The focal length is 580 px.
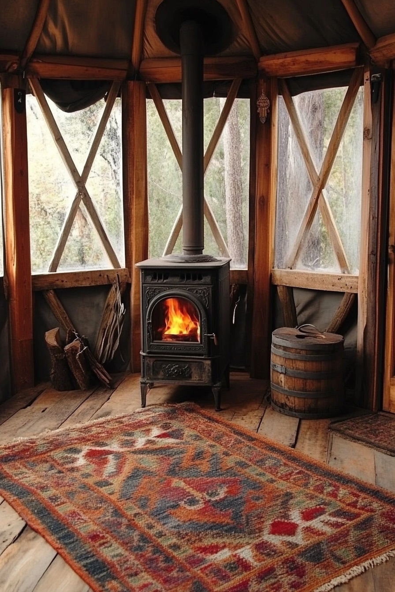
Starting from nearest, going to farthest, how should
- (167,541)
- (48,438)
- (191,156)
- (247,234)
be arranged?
1. (167,541)
2. (48,438)
3. (191,156)
4. (247,234)

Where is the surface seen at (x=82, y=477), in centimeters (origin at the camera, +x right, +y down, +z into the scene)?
(-59, 94, 301)

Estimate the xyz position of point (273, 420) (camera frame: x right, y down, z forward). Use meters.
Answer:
(0.51, 0.84, 3.91)

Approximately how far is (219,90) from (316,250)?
5.03 ft

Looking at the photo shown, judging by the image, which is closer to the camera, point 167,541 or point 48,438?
point 167,541

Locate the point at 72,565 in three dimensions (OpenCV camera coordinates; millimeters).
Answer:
(-487, 1049, 2262)

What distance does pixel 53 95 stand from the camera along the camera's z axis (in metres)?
4.56

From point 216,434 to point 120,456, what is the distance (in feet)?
2.10

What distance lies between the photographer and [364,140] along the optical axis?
4078 millimetres

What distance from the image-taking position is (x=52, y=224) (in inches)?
185

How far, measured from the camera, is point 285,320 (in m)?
4.77

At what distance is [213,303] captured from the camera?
396 centimetres

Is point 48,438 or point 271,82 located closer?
point 48,438

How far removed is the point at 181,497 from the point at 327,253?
2449mm

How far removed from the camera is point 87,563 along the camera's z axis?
2.28m

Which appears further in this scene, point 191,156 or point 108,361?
point 108,361

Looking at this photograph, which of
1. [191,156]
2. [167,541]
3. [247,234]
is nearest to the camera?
[167,541]

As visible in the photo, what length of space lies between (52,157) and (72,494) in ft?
9.28

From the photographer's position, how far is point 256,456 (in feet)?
10.7

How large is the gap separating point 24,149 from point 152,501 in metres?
2.85

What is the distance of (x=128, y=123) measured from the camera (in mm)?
4844

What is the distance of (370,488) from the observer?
2891mm

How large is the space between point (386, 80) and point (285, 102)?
2.96 ft
